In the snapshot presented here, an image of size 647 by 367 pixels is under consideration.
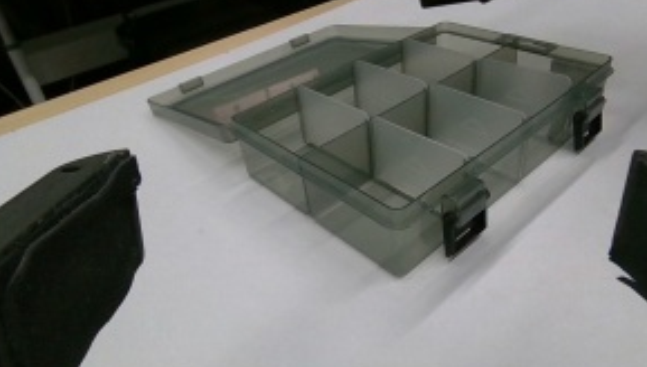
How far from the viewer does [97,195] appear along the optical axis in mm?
77

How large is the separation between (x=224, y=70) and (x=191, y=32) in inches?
36.92

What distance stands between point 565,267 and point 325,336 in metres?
0.110

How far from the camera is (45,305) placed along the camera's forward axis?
0.066 meters

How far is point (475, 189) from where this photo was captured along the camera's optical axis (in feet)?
0.697

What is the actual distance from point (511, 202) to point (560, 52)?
0.118 metres

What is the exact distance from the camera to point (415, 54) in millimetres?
338

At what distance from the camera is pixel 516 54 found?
323mm

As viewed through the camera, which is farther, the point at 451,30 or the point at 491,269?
the point at 451,30

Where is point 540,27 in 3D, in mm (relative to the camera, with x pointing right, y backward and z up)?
(208, -450, 149)

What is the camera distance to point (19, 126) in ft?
1.374

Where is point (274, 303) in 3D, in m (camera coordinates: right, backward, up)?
(-0.021, -0.217, -0.053)

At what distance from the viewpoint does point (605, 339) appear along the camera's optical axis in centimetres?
18.2

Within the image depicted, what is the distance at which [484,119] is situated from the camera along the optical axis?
0.260 meters

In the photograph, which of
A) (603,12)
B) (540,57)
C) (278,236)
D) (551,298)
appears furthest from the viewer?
(603,12)

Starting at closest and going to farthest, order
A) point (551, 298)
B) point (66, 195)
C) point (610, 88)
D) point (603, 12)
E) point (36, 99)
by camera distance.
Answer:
point (66, 195), point (551, 298), point (610, 88), point (603, 12), point (36, 99)

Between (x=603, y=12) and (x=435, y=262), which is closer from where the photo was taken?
(x=435, y=262)

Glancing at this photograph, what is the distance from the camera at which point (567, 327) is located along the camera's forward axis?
18.8 centimetres

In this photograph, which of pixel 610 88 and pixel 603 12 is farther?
pixel 603 12

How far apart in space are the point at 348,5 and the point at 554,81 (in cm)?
35.4

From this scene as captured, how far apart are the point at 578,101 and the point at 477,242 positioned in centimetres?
10.7

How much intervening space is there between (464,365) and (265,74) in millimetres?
301

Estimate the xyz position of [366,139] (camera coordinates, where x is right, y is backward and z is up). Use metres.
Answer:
(0.023, -0.261, 0.024)
